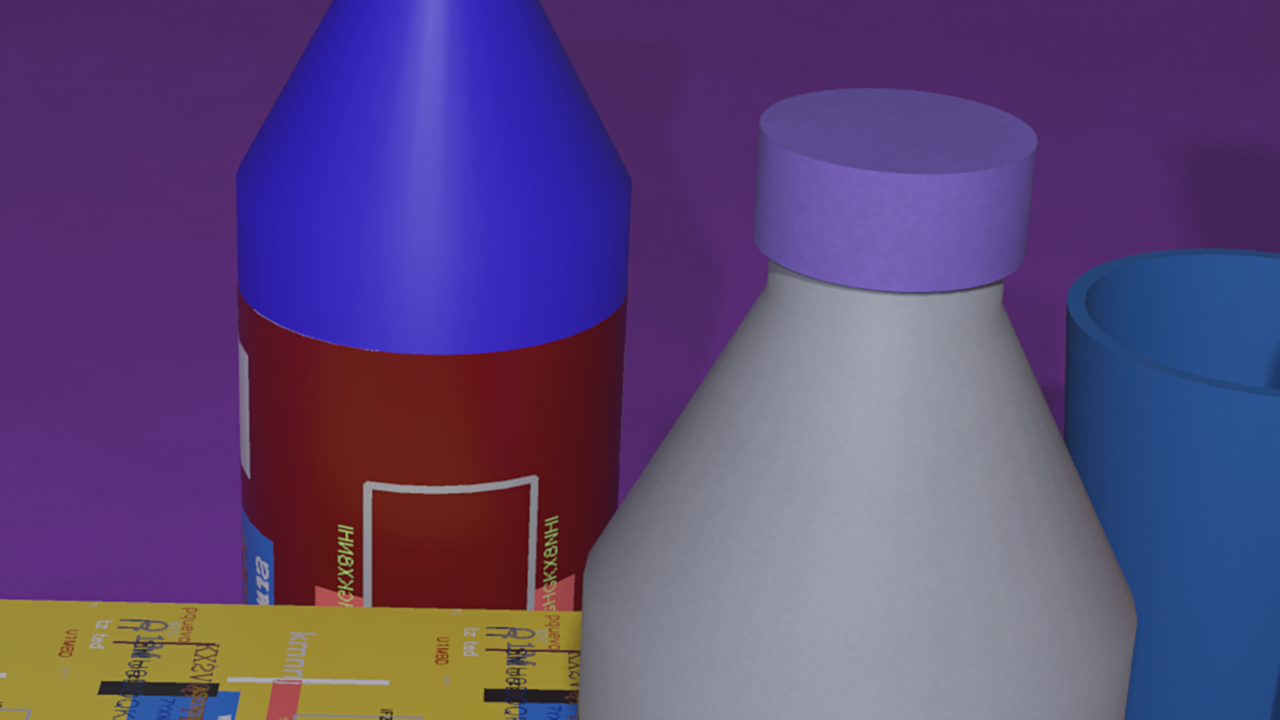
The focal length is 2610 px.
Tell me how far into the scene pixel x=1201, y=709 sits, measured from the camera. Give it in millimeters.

about 431 mm

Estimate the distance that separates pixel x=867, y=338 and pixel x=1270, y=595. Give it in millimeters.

about 165 mm

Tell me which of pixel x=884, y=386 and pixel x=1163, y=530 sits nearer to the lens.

pixel x=884, y=386

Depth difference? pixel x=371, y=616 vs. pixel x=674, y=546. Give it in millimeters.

about 123 mm

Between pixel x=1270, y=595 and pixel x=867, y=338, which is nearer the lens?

pixel x=867, y=338

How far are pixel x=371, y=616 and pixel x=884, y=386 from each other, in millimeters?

about 153 mm

